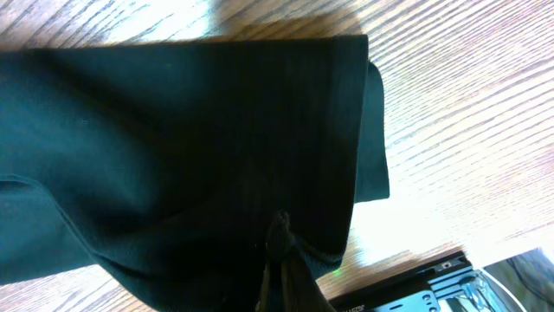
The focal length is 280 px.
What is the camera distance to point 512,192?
271mm

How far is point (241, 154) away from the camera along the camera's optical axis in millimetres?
198

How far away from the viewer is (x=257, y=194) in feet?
0.680

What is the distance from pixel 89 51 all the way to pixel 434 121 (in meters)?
0.237

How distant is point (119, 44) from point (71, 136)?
7.0cm

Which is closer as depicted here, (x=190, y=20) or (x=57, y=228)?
(x=190, y=20)

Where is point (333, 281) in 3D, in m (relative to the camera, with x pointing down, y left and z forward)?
(0.150, -0.070, 0.333)

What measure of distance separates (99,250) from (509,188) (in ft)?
1.209

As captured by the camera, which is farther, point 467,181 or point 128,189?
point 467,181

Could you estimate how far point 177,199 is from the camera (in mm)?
208

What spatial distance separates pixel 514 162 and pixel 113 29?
1.067 ft

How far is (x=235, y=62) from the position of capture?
0.559 ft

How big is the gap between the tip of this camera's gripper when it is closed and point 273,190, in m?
0.112

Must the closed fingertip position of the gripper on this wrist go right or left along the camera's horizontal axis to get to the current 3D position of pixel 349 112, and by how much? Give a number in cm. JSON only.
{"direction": "right", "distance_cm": 4.8}

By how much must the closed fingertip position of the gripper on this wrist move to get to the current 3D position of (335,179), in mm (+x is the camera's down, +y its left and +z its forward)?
(-17, -43, 104)

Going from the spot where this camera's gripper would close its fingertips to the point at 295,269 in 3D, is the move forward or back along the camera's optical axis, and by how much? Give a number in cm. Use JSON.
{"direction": "back", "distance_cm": 2.3}

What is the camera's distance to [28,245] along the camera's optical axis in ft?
0.776

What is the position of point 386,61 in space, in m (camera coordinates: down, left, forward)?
(-0.061, -0.073, 0.181)

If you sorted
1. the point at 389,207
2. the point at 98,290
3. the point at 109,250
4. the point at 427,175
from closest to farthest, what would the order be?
the point at 109,250
the point at 427,175
the point at 389,207
the point at 98,290

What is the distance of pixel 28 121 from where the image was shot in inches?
6.85

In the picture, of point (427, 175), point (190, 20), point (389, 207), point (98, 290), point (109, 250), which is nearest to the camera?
point (190, 20)

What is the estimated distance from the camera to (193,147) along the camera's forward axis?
0.195 metres

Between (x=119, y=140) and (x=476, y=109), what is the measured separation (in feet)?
0.844

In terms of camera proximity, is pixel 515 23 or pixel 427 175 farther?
pixel 427 175

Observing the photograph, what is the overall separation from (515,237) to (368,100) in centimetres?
28.1

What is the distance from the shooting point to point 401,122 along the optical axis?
0.690 feet

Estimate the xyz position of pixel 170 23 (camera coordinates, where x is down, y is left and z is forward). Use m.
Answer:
(-0.074, 0.059, 0.157)
